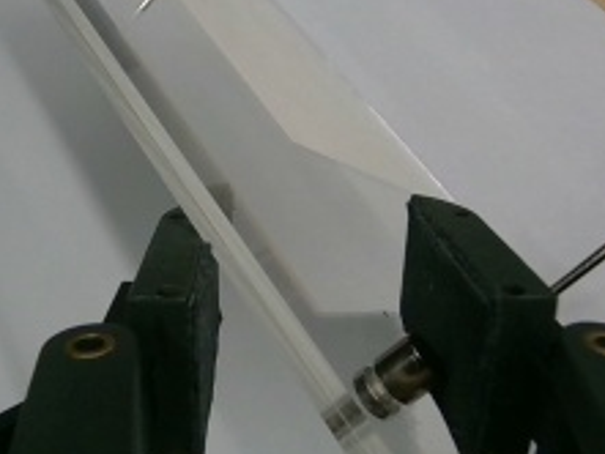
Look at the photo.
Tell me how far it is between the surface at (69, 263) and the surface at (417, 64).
~23.5 centimeters
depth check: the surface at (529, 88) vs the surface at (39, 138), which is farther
the surface at (529, 88)
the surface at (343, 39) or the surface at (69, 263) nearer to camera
the surface at (69, 263)
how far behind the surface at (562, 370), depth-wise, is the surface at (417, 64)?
~29.3 centimeters
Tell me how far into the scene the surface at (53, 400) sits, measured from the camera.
~6.0 centimeters
